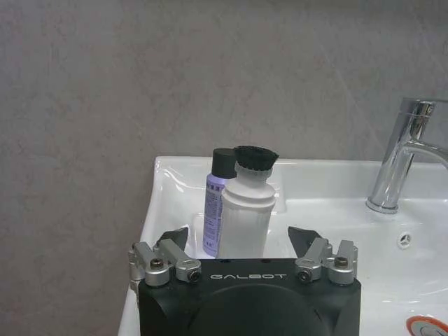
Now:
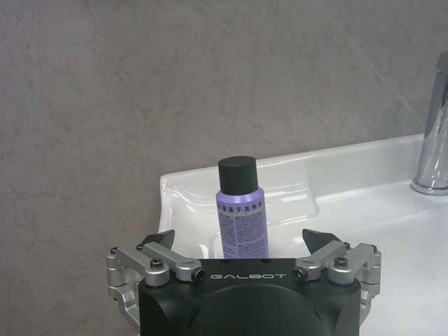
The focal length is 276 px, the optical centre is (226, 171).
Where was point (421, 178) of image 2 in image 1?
[374, 197]
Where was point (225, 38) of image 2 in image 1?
[234, 49]
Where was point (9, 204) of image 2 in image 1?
[12, 158]
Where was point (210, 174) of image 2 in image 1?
[200, 163]
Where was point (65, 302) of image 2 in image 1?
[45, 258]
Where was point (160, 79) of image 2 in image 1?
[172, 72]
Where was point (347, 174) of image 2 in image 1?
[315, 184]
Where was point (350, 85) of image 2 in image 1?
[330, 109]
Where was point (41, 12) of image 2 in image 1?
out of view
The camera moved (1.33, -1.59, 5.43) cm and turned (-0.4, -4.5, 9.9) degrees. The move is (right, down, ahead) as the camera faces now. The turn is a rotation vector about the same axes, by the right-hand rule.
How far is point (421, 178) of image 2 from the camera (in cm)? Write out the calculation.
In image 1: (374, 197)
Lens distortion: small
Without the rotation = (374, 197) rotated by (0.4, 4.5, -9.9) degrees = (405, 167)
Parallax in x = 405 − 421 = -16 px
Pixels from centre = 405 − 226 = 179 px
Depth = (focal length × move right − pixels from centre × move ahead) ÷ parallax = (276 × 1.33 − 179 × 5.43) ÷ (-16) = (367.08 − 971.97) ÷ (-16) = -604.89 ÷ (-16) = 37.8 cm
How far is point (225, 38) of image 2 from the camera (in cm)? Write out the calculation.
In image 1: (234, 49)
Lens distortion: small
Without the rotation = (234, 49) rotated by (0.4, 4.5, -9.9) degrees = (234, 45)
Parallax in x = 234 − 225 = 9 px, too small to triangulate
Estimated depth ≈ 35.1 cm
